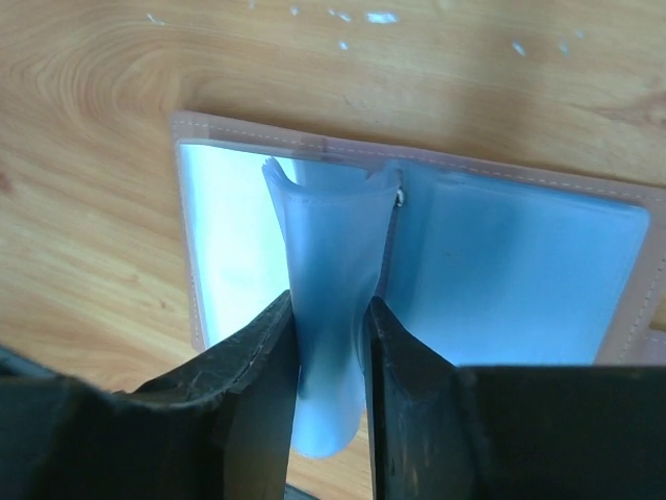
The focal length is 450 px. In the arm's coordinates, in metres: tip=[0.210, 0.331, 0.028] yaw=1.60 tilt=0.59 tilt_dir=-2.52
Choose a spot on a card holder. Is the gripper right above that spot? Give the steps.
Card holder: pixel (514, 257)
Where the gripper would land: (331, 301)
Error right in the image ~ 0.055 m
Error up in the image ~ 0.018 m
Image right, in the arm's axes = (cos(yaw), sin(yaw)) = (cos(1.60), sin(1.60)) = (-0.029, 1.000)
Image up, in the arm's axes = (-sin(yaw), cos(yaw)) = (-1.000, -0.029)
Move = error right * image right + error up * image up = 0.055 * (-0.029, 1.000) + 0.018 * (-1.000, -0.029) = (-0.020, 0.054) m
Target = tip + move = (0.210, 0.331) + (-0.020, 0.054) = (0.190, 0.385) m
Distance to move = sqrt((-0.020)**2 + 0.054**2) = 0.058 m
Lined up (within 0.02 m)? 0.058 >= 0.02, so no
